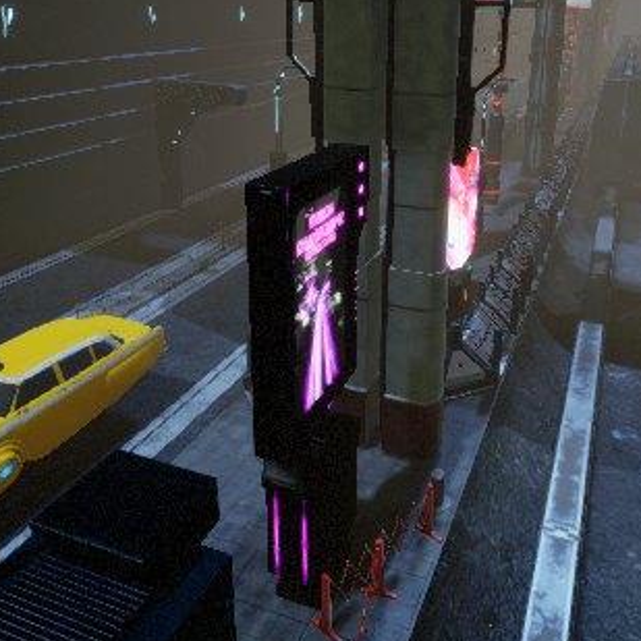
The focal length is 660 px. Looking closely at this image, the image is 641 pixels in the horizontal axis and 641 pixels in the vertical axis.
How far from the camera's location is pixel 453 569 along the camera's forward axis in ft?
35.9

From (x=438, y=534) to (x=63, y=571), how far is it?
6480mm

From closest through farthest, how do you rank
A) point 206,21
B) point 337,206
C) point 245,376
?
point 337,206 < point 245,376 < point 206,21

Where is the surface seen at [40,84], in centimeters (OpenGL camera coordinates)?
(-827, 711, -1969)

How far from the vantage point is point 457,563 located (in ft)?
36.4

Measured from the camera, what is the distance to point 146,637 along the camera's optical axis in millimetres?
5604

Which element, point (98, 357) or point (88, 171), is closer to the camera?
point (98, 357)

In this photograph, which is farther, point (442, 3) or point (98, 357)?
point (98, 357)

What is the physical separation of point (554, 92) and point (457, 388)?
21115mm

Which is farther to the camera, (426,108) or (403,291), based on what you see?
(403,291)

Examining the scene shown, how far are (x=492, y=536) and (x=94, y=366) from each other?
7.49m

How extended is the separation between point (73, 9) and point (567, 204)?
64.5ft

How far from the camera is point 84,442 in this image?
13440 mm

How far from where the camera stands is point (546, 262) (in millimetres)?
20888

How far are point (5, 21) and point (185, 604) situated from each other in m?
18.1

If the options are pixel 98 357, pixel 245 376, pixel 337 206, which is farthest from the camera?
pixel 245 376

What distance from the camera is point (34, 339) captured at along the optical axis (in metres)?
12.4

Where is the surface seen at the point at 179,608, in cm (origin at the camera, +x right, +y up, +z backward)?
(-103, -213, -581)

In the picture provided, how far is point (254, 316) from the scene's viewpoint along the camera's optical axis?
768 centimetres

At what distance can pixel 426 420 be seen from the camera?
12030mm

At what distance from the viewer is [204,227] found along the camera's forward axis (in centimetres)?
2413

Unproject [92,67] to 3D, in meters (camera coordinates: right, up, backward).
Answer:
(-7.36, 8.27, -21.21)

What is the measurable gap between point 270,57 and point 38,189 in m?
14.3
